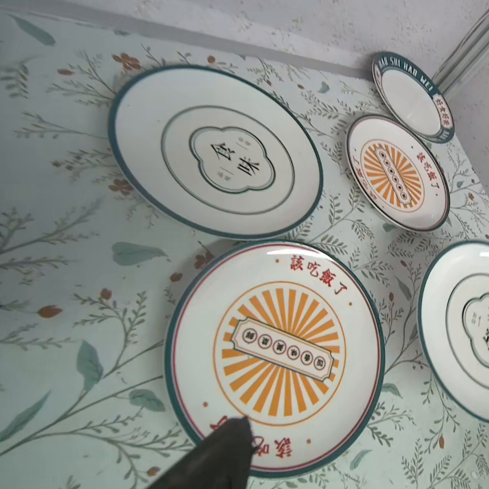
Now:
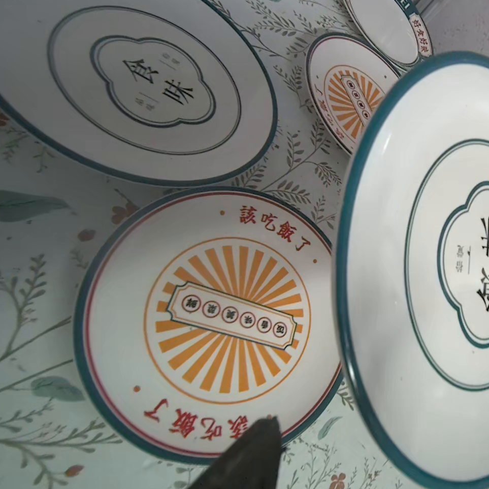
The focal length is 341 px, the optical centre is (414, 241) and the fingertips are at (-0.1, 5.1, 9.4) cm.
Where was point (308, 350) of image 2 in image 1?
[343, 383]
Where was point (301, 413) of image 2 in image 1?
[335, 441]
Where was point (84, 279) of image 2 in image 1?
[174, 311]
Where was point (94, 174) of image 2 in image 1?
[185, 229]
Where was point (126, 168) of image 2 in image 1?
[208, 225]
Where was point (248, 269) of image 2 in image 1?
[295, 309]
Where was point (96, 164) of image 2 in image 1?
[187, 221]
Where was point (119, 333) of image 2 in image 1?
[195, 357]
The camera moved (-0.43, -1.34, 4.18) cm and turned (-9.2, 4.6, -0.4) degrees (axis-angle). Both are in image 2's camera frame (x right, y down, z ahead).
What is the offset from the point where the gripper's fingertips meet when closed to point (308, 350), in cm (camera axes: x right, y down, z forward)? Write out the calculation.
Same point in image 1: (343, 383)
Lens distortion: small, but non-square pixels can throw off triangulation
Depth ≈ 28.1 cm
Right of the camera ≈ -8.6 cm
Down from the camera ≈ 8.3 cm
From the fingertips = (right, down, depth) − fingertips = (-8.6, 8.3, 28.1) − (-0.1, 5.1, 9.4) = (-8.5, 3.2, 18.7) cm
Between the fingers? no
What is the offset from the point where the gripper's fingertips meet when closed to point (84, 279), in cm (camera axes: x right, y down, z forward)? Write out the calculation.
Same point in image 1: (174, 311)
Lens distortion: small
Corrected for the turn = (174, 311) rotated by (9.2, -4.6, 0.4) degrees = (136, 256)
Disparity in x = 136 − 84 = 52 px
Pixels from centre = 136 − 414 = -278 px
Depth = (focal length × move right − pixels from centre × move ahead) ÷ disparity = (341 × (-0.43) − (-278) × 4.18) ÷ 52 = (-146.63 − (-1162.04)) ÷ 52 = 1015.41 ÷ 52 = 19.5 cm
Right of the camera ≈ -18.9 cm
Down from the camera ≈ 2.0 cm
From the fingertips = (right, down, depth) − fingertips = (-18.9, 2.0, 19.5) − (-0.1, 5.1, 9.4) = (-18.8, -3.1, 10.1) cm
Between the fingers? no
